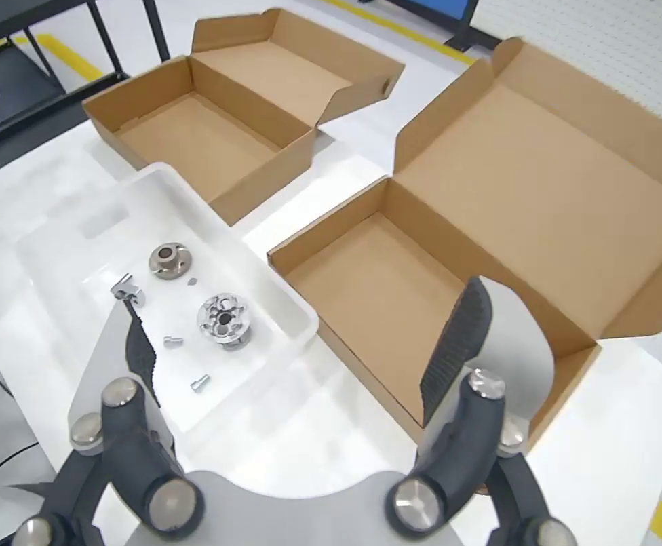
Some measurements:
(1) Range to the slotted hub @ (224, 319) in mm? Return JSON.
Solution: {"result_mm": 354}
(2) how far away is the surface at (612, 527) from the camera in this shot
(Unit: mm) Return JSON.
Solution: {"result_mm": 335}
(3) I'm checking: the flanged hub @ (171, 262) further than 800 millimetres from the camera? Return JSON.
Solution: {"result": false}
